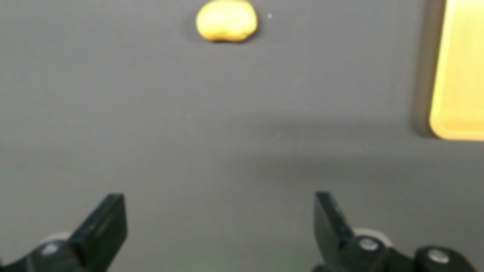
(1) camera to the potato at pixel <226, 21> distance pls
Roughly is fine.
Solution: Maybe 49 centimeters.
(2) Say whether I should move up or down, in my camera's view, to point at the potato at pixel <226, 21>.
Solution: Nudge it up.
